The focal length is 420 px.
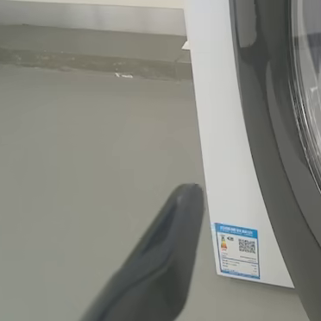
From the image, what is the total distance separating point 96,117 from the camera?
3.717ft

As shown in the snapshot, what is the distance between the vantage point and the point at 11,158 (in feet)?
3.329

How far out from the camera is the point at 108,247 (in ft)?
2.500

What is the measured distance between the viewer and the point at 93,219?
82.1 cm

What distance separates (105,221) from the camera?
814 mm

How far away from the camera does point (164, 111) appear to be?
1.132 metres

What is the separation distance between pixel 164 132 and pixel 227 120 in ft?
1.735

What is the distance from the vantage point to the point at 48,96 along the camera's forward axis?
1243 millimetres

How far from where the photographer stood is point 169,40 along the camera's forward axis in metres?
1.356

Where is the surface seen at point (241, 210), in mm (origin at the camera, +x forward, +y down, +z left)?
(592, 73, -113)

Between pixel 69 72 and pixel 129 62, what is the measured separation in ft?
0.641

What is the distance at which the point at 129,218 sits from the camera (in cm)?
81.2

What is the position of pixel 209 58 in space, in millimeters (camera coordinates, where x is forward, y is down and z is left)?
(481, -115, -55)

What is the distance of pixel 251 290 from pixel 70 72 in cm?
94.4

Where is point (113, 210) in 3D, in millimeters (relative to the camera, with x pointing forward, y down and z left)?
(834, 95, 81)
